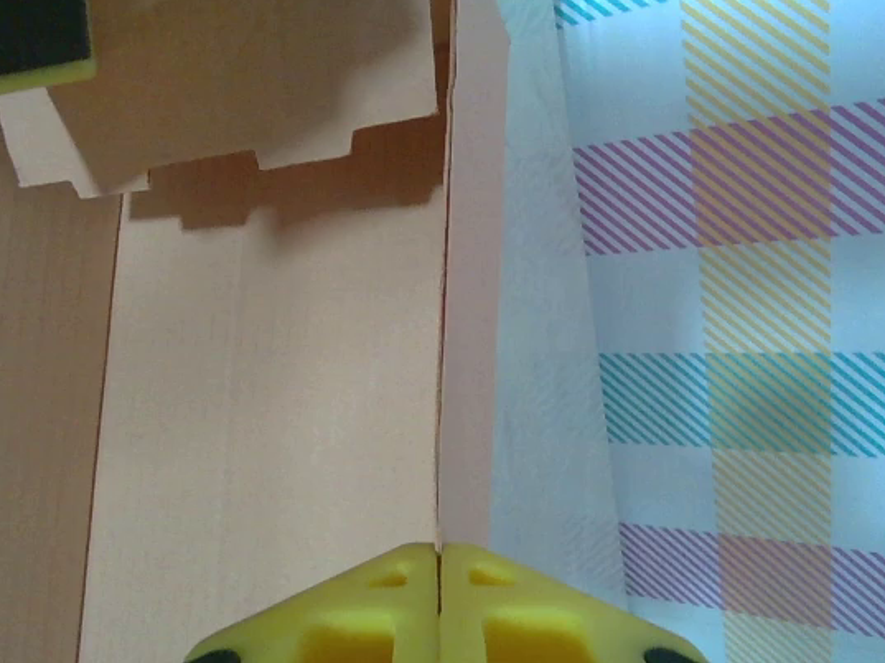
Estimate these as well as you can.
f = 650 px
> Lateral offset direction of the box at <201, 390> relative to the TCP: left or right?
left
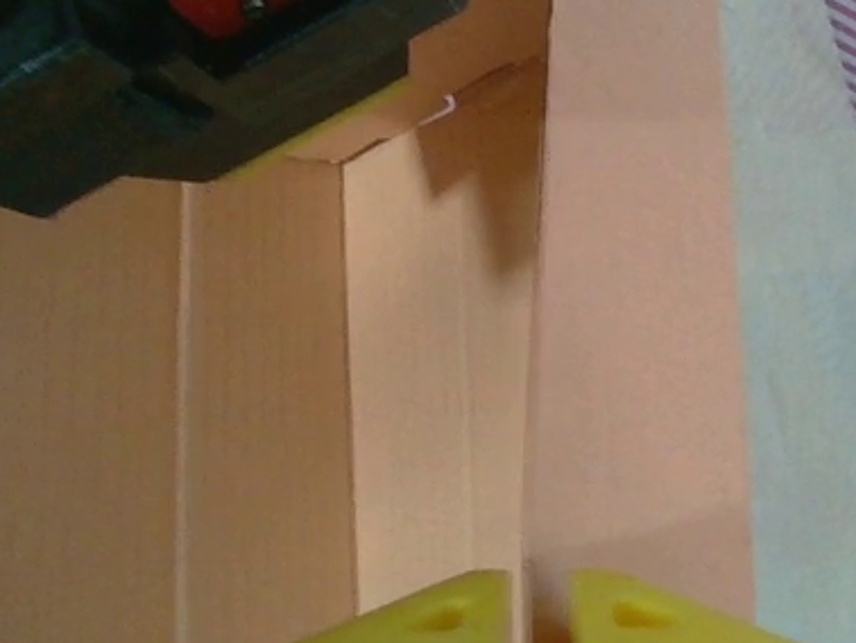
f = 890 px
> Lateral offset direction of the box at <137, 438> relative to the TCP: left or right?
left
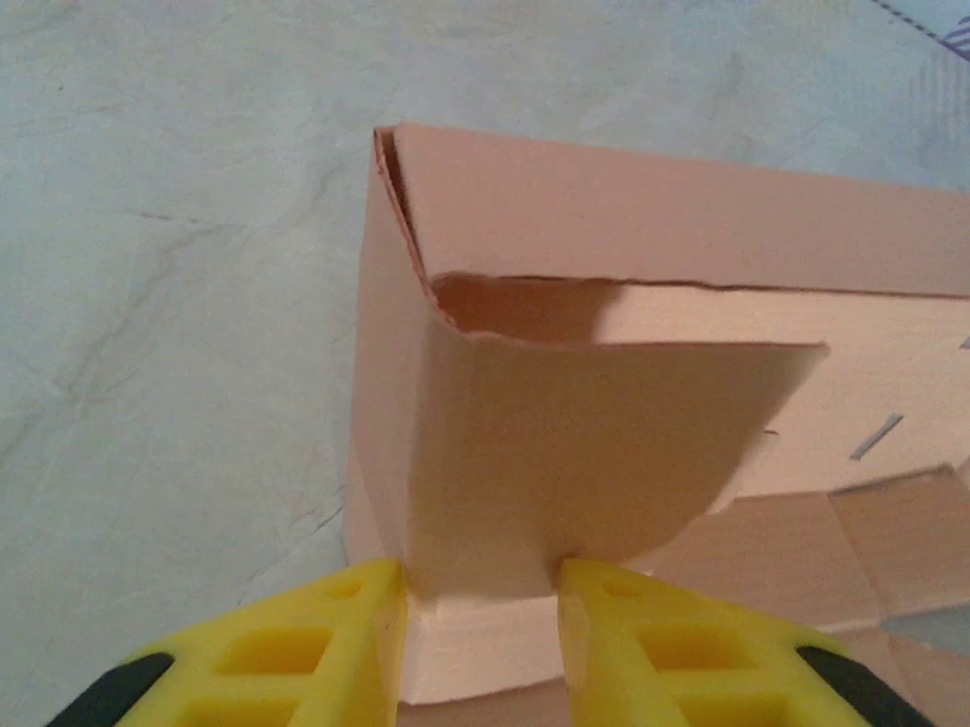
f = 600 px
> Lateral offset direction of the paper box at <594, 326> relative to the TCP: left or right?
right
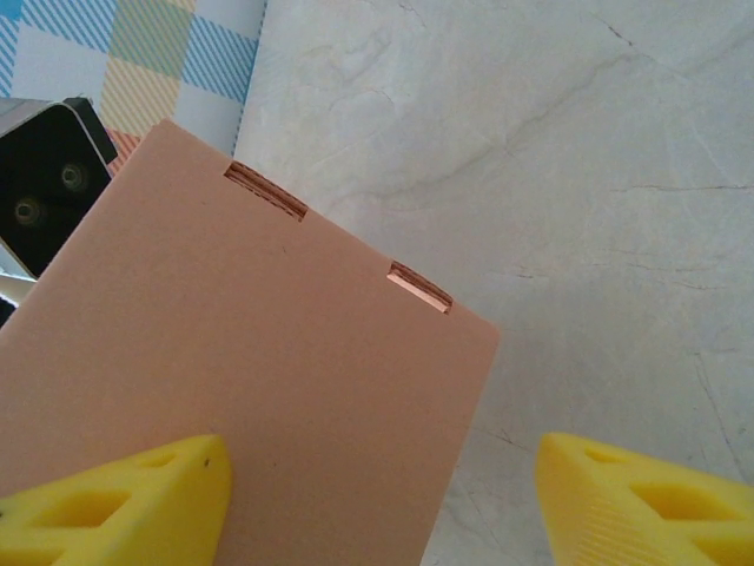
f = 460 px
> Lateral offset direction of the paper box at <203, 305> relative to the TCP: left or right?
left
